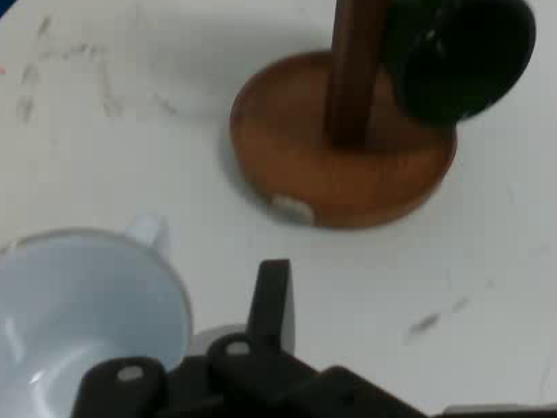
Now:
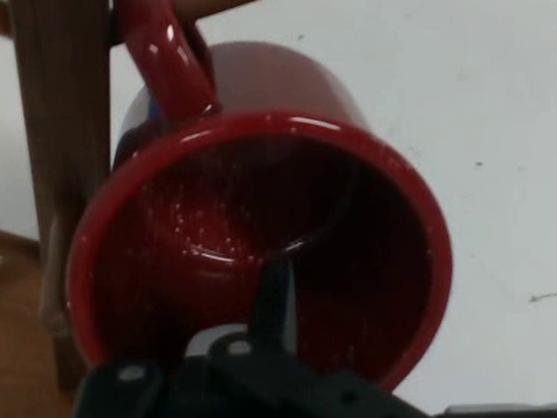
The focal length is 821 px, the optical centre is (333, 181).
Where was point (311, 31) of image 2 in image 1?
out of view
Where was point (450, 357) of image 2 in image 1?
out of view
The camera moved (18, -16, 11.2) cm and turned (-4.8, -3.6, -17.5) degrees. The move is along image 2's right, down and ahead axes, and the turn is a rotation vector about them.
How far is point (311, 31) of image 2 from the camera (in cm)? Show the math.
Match in image 1: out of view, so can't triangulate
Depth by eye ≈ 58.5 cm
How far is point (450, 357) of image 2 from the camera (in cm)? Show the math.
Match in image 1: out of view, so can't triangulate
Depth by eye ≈ 47.4 cm
